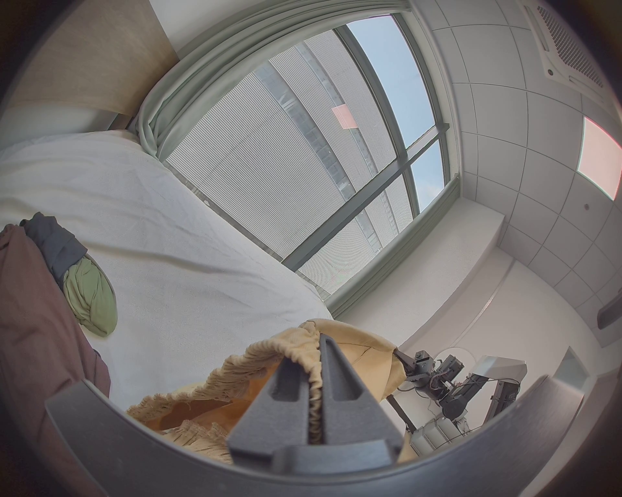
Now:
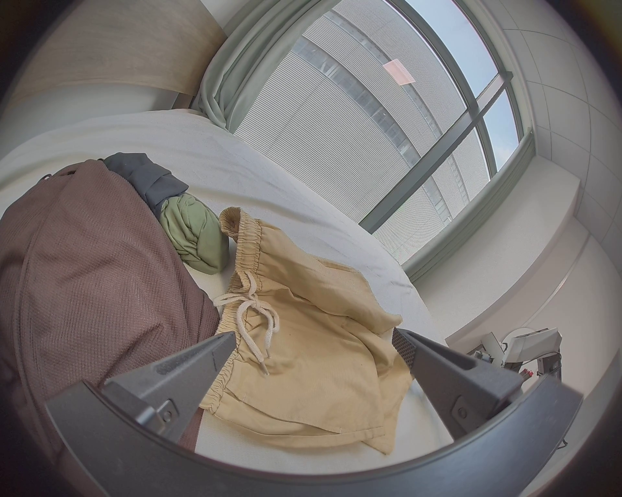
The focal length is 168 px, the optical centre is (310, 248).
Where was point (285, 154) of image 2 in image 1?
[212, 189]
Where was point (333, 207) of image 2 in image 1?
[254, 247]
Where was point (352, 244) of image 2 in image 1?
[263, 289]
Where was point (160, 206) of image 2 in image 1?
[63, 277]
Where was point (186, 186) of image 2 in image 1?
[84, 250]
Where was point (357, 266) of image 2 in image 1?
[260, 314]
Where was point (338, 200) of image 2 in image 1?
[263, 238]
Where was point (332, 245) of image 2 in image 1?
[234, 296]
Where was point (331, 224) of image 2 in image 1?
[242, 269]
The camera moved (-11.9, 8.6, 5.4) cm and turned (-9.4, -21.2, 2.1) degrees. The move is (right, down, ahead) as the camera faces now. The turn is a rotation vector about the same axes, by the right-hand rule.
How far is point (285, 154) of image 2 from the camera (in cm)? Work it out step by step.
Match in image 1: (212, 189)
Lens distortion: too large to triangulate
Depth ≈ 108.4 cm
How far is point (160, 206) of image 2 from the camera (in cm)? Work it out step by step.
Match in image 1: (63, 277)
Lens distortion: too large to triangulate
Depth ≈ 17.1 cm
